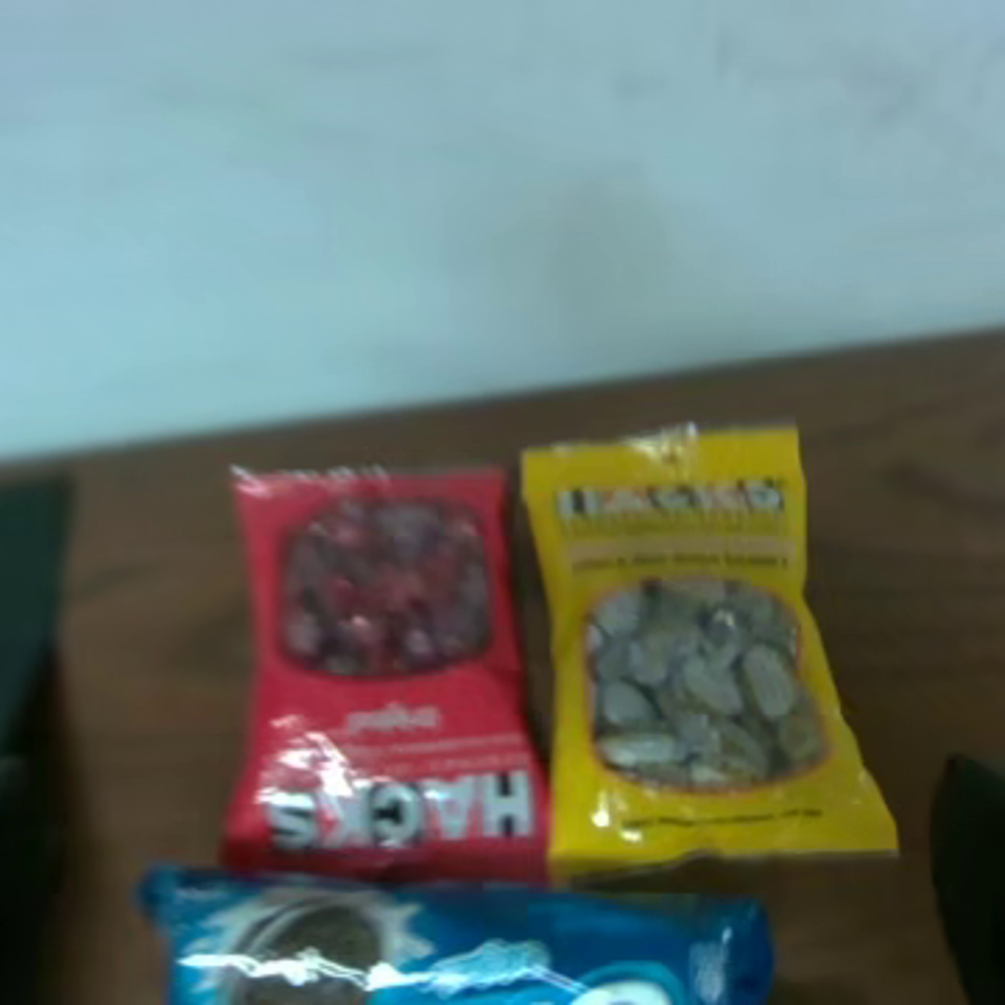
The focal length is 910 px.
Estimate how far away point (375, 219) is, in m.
0.365
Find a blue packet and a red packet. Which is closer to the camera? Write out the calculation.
Blue packet: pixel (294, 939), depth: about 25.5 cm
Red packet: pixel (392, 777), depth: about 29.8 cm
Comparison: 25.5 < 29.8
Closer: blue packet
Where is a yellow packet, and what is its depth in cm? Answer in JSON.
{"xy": [702, 749], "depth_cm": 29.9}
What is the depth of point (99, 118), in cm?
32.4
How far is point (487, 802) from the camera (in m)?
0.296
